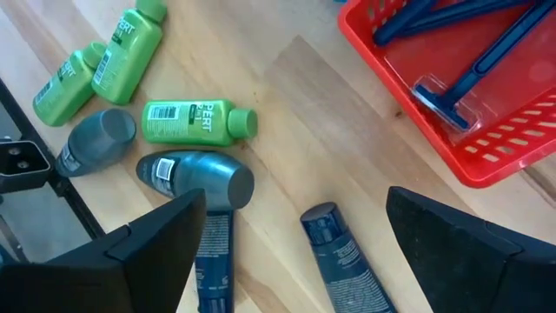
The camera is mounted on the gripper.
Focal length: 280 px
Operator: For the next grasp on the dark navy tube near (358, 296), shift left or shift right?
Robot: Right
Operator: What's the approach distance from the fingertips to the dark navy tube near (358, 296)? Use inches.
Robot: 2.1 in
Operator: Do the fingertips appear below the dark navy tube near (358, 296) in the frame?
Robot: No
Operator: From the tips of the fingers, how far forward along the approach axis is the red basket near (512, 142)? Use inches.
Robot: 1.6 in
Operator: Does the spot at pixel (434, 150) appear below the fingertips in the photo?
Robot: No
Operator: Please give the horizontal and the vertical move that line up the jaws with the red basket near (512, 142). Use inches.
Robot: Right by 4.3 in and up by 0.5 in
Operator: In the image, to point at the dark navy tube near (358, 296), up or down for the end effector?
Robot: Down
